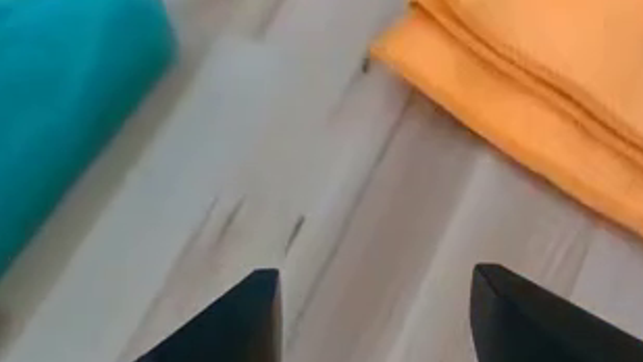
[request] does the point at <471, 105> sit further than 450 mm away from the lens
Yes or no?
[reply] No
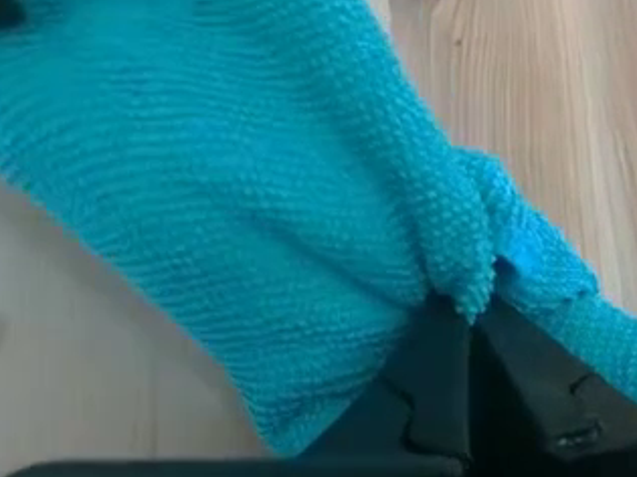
[request] does the point at <110, 358> sit further than 63 mm away from the lens
Yes or no?
[reply] Yes
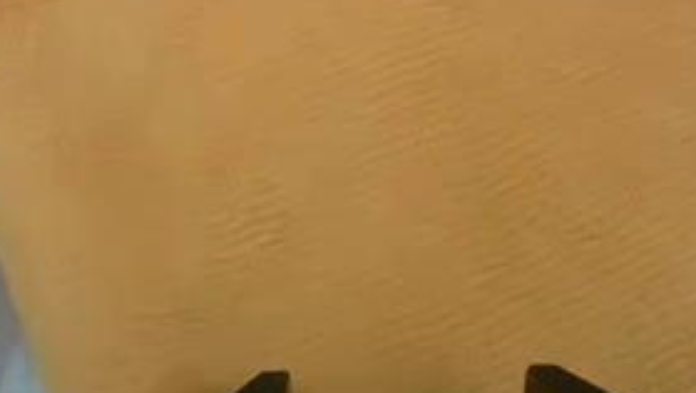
[request] does the point at <103, 123> sit further than 300 mm away from the lens
Yes or no?
[reply] No
